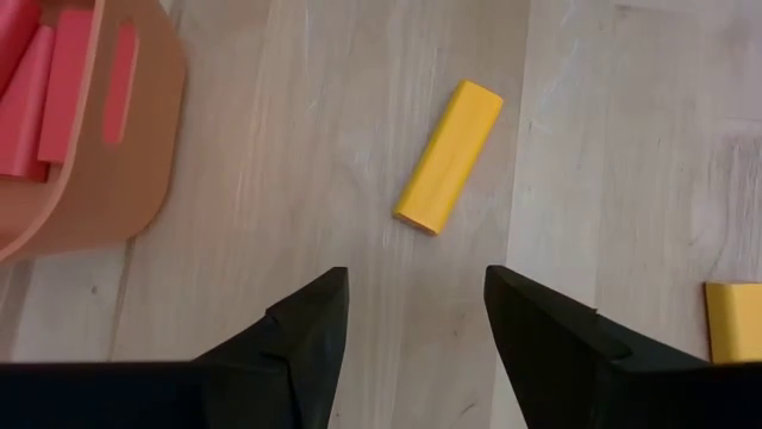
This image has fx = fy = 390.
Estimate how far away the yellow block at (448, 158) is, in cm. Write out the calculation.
True size ≈ 7.6 cm
Edge pixels: (415, 226), (484, 88)
Size in the image = sqrt((484 - 415)^2 + (226 - 88)^2) = 154 px
Distance from the camera = focal length * true size / size in the image = 390 * 7.6 / 154 = 19.2 cm
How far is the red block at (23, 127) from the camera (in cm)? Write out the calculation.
True size ≈ 6.5 cm
Edge pixels: (21, 178), (28, 45)
Size in the image = sqrt((28 - 21)^2 + (178 - 45)^2) = 133 px
Distance from the camera = focal length * true size / size in the image = 390 * 6.5 / 133 = 19.1 cm
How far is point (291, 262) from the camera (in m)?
0.192
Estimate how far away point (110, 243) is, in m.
0.169
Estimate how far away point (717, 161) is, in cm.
20.1
